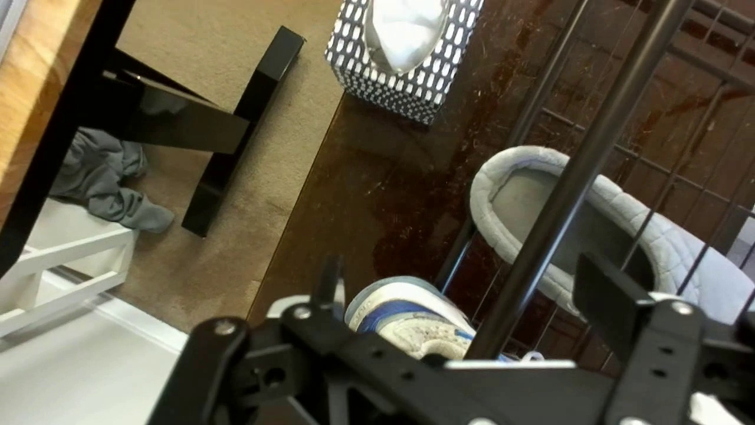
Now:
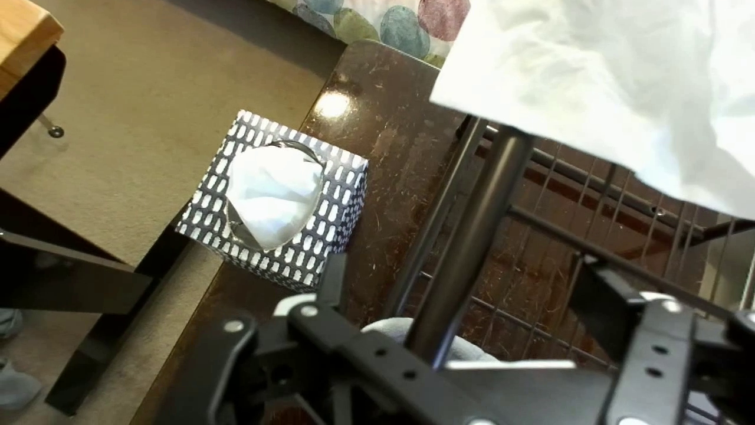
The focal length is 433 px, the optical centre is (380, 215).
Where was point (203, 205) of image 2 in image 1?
[344, 34]
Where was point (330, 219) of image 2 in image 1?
[456, 42]
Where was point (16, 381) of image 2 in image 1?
[154, 211]
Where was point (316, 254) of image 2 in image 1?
[444, 75]
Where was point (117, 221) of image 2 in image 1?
[206, 68]
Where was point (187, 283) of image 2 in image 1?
[277, 126]
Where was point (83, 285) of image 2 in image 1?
[200, 126]
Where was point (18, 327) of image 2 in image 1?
[145, 167]
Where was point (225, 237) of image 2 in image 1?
[365, 63]
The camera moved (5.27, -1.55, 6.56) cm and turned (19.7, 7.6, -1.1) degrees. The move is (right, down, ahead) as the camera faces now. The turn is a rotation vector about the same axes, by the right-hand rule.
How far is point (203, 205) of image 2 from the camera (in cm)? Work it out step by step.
Same point in image 1: (344, 34)
Lens distortion: small
With the camera's turn undone = (344, 34) rotated by (-19.7, -7.6, 1.1) degrees = (292, 190)
Parallax in x = 292 - 203 = 89 px
Pixels from centre = 292 - 380 = -88 px
Depth = (focal length · move right - pixels from centre · move ahead) / parallax = (433 · 5.27 - (-88) · 6.56) / 89 = (2281.91 - (-577.28)) / 89 = 2859.19 / 89 = 32.1 cm
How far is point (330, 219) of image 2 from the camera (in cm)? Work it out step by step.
Same point in image 1: (456, 42)
Lens distortion: small
With the camera's turn undone = (456, 42) rotated by (-19.7, -7.6, 1.1) degrees = (396, 201)
Parallax in x = 396 - 330 = 66 px
Pixels from centre = 396 - 380 = 16 px
Depth = (focal length · move right - pixels from centre · move ahead) / parallax = (433 · 5.27 - 16 · 6.56) / 66 = (2281.91 - 104.96) / 66 = 2176.95 / 66 = 33.0 cm
